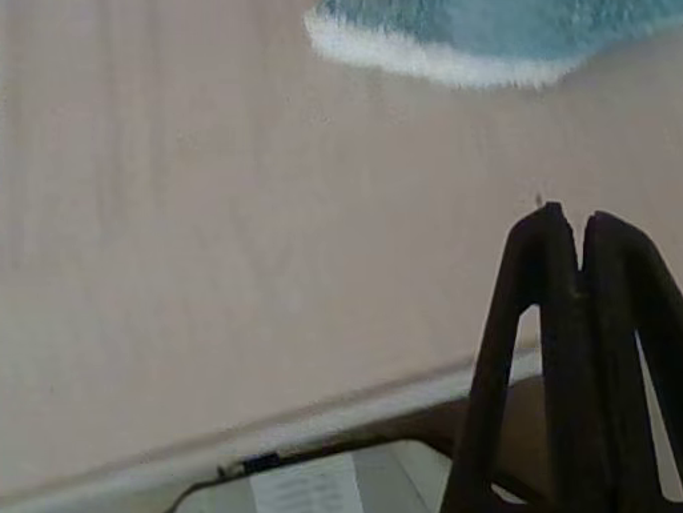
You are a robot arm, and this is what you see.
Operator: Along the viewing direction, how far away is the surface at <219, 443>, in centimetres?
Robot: 27.6 centimetres
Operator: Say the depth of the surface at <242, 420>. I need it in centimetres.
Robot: 27.4 centimetres
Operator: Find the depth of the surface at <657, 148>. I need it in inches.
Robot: 9.4 inches
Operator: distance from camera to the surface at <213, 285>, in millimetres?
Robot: 284 millimetres
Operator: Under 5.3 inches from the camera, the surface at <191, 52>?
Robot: no
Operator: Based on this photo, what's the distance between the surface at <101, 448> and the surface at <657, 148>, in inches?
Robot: 7.8 inches
